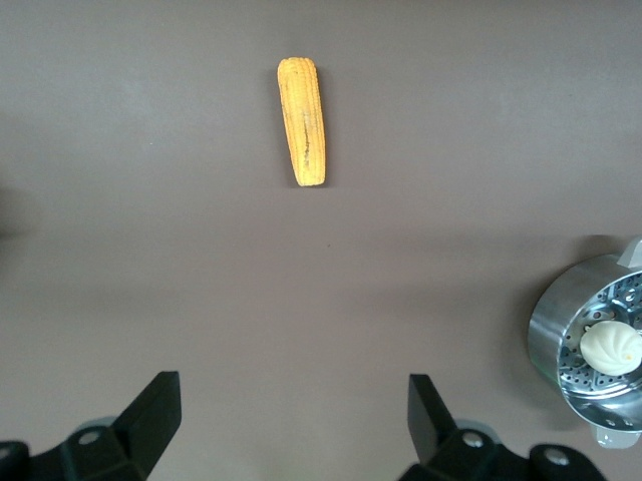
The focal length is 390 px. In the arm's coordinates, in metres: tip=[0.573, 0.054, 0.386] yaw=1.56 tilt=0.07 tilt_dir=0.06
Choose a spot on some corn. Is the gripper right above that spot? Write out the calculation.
Corn: at (297, 72)
Going straight down, the gripper lands at: (311, 232)
Error right in the picture: about -0.011 m
Error up in the picture: about 0.199 m
Picture right, in the arm's axes = (cos(yaw), sin(yaw)) = (cos(1.56), sin(1.56)) = (0.011, 1.000)
Picture up, in the arm's axes = (-sin(yaw), cos(yaw)) = (-1.000, 0.011)
Move = error right * picture right + error up * picture up = -0.011 * (0.011, 1.000) + 0.199 * (-1.000, 0.011) = (-0.199, -0.009) m
Goal = tip + move = (0.573, 0.054) + (-0.199, -0.009) = (0.374, 0.045) m
Distance to move = sqrt((-0.199)^2 + (-0.009)^2) = 0.199 m
Lined up (within 0.02 m)? 0.199 >= 0.02, so no
